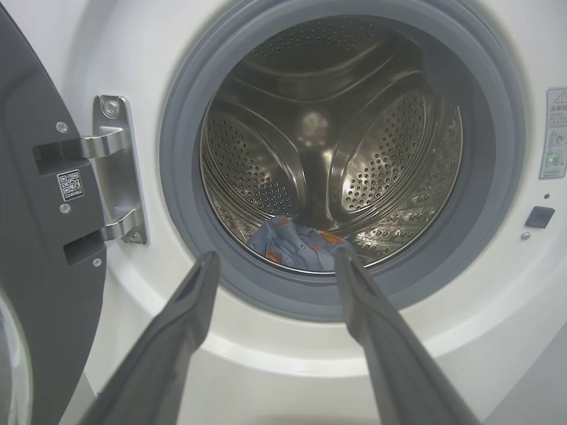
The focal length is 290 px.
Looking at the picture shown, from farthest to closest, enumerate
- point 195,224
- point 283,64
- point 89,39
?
1. point 283,64
2. point 195,224
3. point 89,39

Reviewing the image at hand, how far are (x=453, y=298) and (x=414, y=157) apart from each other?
343 millimetres

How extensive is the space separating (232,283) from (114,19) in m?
0.251

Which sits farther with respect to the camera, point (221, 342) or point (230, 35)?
point (221, 342)

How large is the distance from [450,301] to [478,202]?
0.122 meters

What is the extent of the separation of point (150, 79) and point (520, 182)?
0.329 metres

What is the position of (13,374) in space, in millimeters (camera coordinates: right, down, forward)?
(-132, 80, 135)

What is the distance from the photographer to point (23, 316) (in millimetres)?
185

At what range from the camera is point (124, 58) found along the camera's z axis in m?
0.209

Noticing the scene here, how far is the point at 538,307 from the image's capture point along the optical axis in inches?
11.78

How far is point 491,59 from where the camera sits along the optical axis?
20.5 cm

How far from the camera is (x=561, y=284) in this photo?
0.284m

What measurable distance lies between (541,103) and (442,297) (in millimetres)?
211

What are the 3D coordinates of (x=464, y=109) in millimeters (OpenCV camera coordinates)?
(168, -96, 260)

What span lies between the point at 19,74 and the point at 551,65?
0.358 metres

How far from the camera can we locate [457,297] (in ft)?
1.050

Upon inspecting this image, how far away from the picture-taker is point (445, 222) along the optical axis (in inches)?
12.63

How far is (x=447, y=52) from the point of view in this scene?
0.212 metres

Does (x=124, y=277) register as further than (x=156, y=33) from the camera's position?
Yes

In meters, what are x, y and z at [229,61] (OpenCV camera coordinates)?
(-0.040, -0.112, 0.209)

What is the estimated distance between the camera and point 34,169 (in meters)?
0.171

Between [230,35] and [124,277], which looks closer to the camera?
[230,35]

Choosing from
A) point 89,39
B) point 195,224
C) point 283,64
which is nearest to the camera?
point 89,39
